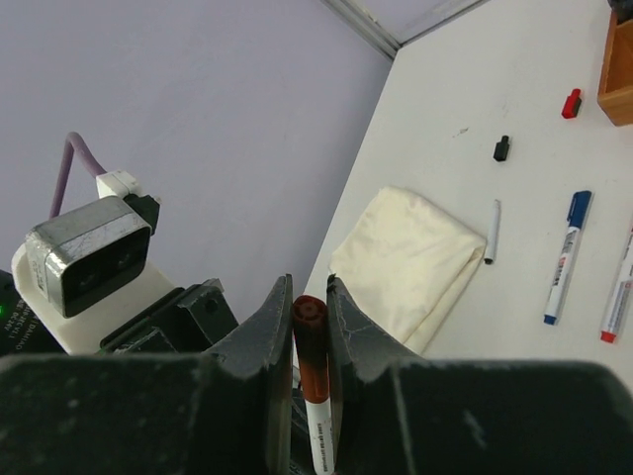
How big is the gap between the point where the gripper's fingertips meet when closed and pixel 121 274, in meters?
0.09

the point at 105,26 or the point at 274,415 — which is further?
the point at 105,26

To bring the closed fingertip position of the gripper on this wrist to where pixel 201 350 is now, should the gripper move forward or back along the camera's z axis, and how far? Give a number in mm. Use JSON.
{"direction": "forward", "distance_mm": 40}

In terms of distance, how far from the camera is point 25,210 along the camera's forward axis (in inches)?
22.78

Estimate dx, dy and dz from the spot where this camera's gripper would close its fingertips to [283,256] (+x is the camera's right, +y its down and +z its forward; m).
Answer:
(-0.066, 0.020, 0.648)

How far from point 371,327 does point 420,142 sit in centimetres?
60.4

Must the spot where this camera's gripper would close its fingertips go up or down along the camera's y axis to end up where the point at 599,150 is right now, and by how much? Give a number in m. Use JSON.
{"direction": "up", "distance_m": 0.108}

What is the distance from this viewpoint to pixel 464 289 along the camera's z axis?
1.516 feet

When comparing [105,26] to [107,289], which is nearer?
[107,289]

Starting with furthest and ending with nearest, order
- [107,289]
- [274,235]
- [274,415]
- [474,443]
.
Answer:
[274,235]
[107,289]
[274,415]
[474,443]

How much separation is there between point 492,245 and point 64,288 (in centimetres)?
42.6

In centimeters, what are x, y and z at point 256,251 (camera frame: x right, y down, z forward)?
(-11.9, 2.6, 76.8)

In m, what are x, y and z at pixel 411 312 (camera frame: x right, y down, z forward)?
(0.122, 0.094, 0.492)

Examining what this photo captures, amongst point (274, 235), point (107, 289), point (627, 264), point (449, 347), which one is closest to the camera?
point (107, 289)

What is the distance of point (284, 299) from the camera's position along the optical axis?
116 mm

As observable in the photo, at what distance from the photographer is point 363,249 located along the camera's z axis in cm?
61.5

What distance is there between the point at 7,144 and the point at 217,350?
0.67 meters

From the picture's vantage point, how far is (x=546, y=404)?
0.03 metres

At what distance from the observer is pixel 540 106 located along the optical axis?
0.48 meters

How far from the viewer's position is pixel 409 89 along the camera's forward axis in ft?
2.43

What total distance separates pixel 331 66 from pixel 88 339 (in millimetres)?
790

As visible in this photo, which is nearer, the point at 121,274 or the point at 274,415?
the point at 274,415

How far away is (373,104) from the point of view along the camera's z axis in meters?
0.89

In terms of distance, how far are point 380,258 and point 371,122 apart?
1.171 ft

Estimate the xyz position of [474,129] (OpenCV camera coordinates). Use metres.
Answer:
(0.230, -0.160, 0.559)

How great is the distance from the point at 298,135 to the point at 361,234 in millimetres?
287

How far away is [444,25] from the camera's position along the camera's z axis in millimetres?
737
